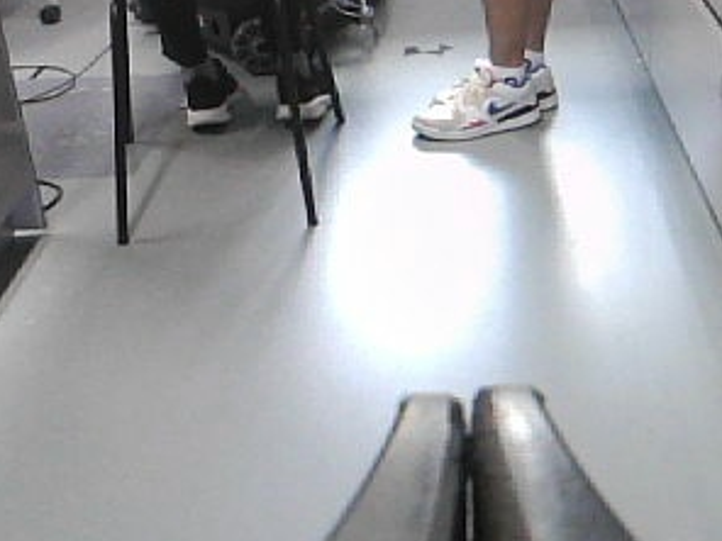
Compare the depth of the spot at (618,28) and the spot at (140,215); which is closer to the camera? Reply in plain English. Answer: The spot at (140,215) is closer.
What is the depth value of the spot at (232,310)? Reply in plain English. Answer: That's 201 cm.
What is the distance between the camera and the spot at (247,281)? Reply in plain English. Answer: I'd say 210 cm.
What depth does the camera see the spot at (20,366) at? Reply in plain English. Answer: 194 cm.
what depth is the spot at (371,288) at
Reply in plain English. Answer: The depth is 203 cm.
